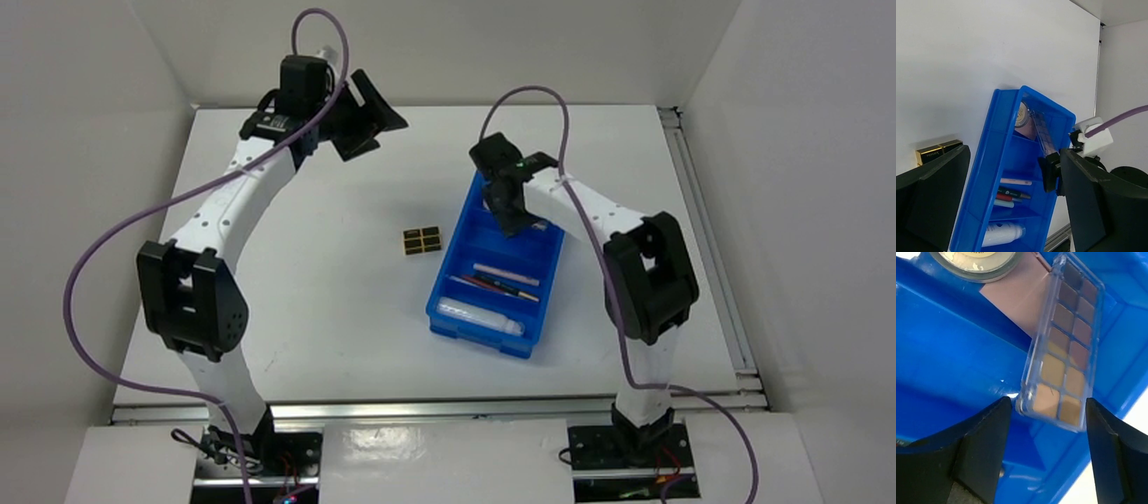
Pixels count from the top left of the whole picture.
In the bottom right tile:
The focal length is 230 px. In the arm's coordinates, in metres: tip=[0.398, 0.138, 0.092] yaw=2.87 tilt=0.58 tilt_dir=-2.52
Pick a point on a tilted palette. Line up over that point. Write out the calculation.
Tilted palette: at (1066, 346)
Going straight down, the gripper lands at: (1047, 402)
Gap right in the picture ≈ 0.019 m
Gap up in the picture ≈ 0.031 m
Picture right, in the arm's axes = (cos(yaw), sin(yaw)) = (cos(2.87), sin(2.87)) = (-0.963, 0.268)
Picture up, in the arm's axes = (-sin(yaw), cos(yaw)) = (-0.268, -0.963)
Move = gap right × picture right + gap up × picture up = 0.019 × (-0.963, 0.268) + 0.031 × (-0.268, -0.963) = (-0.027, -0.025) m
Target = tip + move = (0.398, 0.138) + (-0.027, -0.025) = (0.371, 0.113) m
Length of the move = √((-0.027)² + (-0.025)²) = 0.037 m
Lined up before moving (within 0.02 m)? 0.037 ≥ 0.02, so no
